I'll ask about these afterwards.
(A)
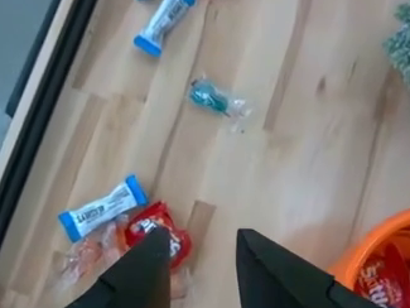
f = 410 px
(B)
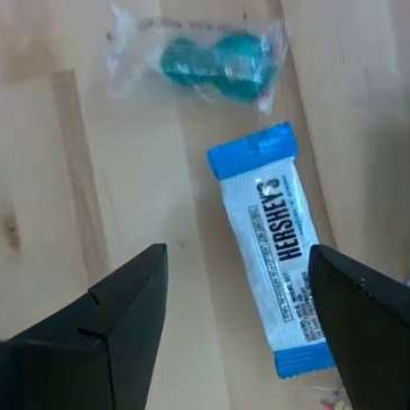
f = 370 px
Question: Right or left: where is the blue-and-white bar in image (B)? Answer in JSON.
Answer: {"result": "right"}

